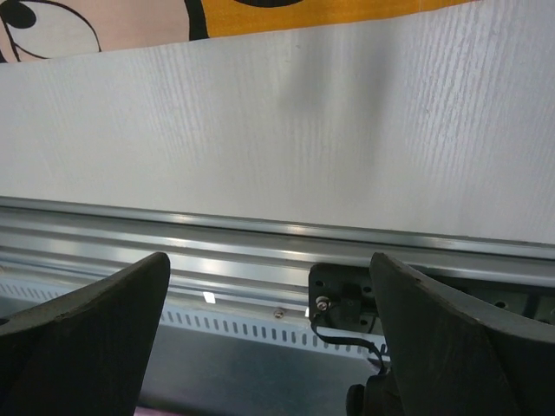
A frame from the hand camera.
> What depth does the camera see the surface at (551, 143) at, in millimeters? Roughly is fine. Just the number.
203
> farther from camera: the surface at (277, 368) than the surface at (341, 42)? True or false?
true
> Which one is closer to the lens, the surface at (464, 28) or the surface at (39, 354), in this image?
surface at (39, 354)
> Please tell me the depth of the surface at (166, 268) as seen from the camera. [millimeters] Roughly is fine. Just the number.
147
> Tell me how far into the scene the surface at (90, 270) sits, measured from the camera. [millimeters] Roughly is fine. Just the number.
374
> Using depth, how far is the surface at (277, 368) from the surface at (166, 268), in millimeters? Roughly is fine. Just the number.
290
